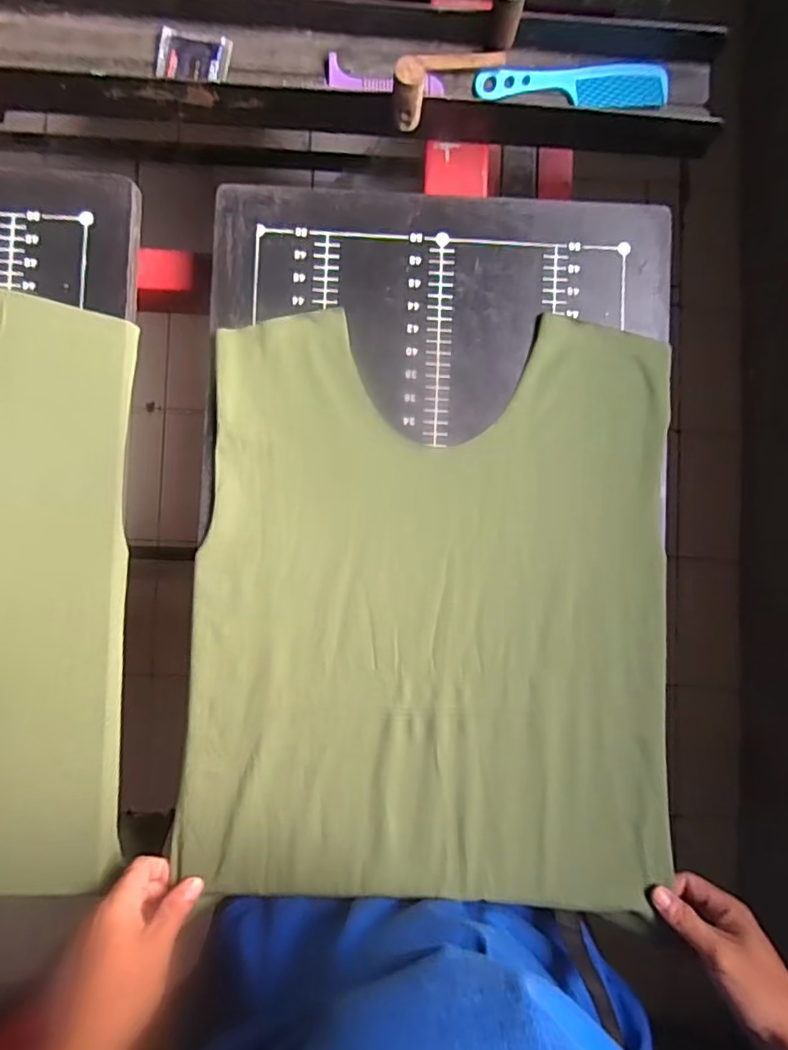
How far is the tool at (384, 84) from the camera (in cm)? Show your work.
Edge pixels: (324, 67), (444, 95)
True span across the view ≈ 10.7 cm
Span in the image = √((444 − 324)² + (95 − 67)²) = 123 px
Focal length ≈ 570 px
Distance from the camera = focal length × true span ÷ span in the image = 570 × 10.7 ÷ 123 = 49.6 cm
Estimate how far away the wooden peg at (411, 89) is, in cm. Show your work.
Edge pixels: (413, 55), (401, 132)
True span across the view ≈ 6.4 cm
Span in the image = √((413 − 401)² + (132 − 55)²) = 78 px
Distance from the camera = focal length × true span ÷ span in the image = 570 × 6.4 ÷ 78 = 46.8 cm
